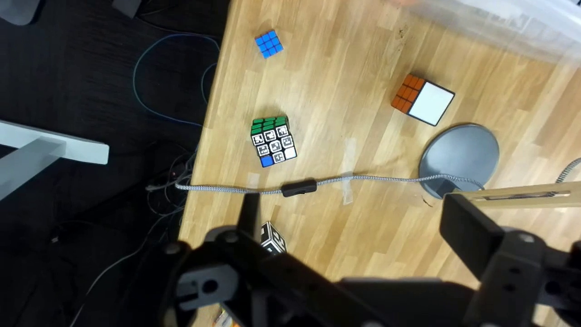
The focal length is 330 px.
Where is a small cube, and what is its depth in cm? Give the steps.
Position in the image: (422, 100)
Edge pixels: (399, 88), (445, 110)
Span in pixels = √((445 − 399)² + (110 − 88)²) = 51 px
Physical span ≈ 7.6 cm
Depth = focal length × physical span ÷ span in pixels = 330 × 7.6 ÷ 51 = 49.2 cm
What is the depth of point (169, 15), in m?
1.094
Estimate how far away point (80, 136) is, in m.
1.195
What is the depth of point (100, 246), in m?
1.372
